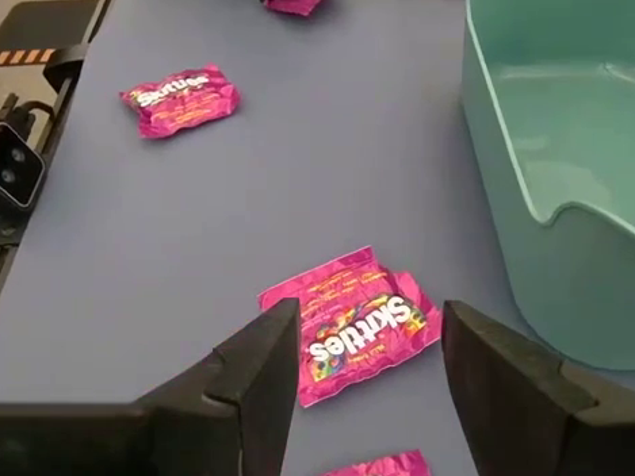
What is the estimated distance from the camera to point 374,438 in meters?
0.202

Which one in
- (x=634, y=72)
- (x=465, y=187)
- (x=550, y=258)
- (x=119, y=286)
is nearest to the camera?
(x=550, y=258)

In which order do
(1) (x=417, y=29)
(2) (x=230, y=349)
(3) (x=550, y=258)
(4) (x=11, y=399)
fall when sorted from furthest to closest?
(1) (x=417, y=29) > (4) (x=11, y=399) > (3) (x=550, y=258) > (2) (x=230, y=349)

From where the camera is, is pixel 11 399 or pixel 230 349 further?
pixel 11 399

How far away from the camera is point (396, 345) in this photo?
21.9cm

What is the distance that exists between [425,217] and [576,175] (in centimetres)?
10.4

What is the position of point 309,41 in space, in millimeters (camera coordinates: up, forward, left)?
(173, 386, 7)

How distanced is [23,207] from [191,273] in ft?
0.412

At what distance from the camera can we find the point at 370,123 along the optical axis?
1.062 ft

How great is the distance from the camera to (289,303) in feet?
0.337

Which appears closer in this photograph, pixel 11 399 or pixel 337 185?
pixel 11 399

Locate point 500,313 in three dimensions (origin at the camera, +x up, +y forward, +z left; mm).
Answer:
(-41, 233, -99)

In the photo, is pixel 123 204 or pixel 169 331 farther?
pixel 123 204

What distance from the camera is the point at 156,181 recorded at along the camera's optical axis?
1.008 feet

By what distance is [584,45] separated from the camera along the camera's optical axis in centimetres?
32.3

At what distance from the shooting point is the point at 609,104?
0.310m

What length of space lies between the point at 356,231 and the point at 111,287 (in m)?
0.149

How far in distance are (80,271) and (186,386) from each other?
0.793 feet

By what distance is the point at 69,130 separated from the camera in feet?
1.126

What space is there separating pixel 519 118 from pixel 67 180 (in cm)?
32.5

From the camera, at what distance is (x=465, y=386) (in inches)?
3.52

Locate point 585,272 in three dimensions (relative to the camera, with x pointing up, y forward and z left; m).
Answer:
(-0.012, 0.153, -0.096)

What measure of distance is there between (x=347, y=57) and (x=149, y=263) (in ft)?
0.765
